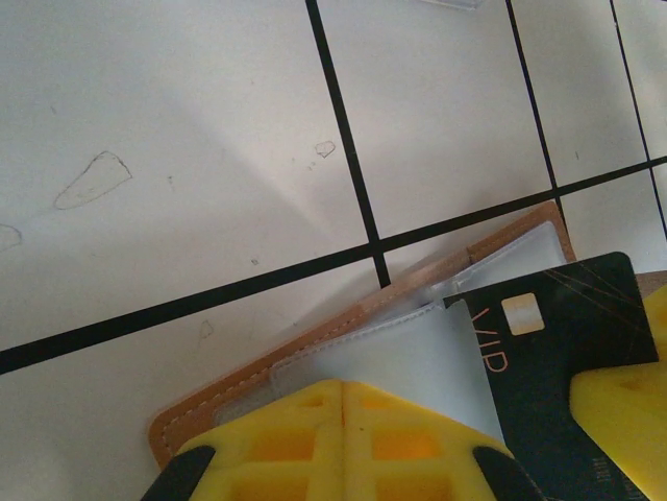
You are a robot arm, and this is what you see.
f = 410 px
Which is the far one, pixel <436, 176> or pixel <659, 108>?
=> pixel <659, 108>
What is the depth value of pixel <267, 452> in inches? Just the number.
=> 2.9
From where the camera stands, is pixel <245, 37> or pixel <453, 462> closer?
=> pixel <453, 462>
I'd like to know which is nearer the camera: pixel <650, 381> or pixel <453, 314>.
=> pixel <650, 381>
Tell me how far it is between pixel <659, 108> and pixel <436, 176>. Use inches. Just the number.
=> 7.8
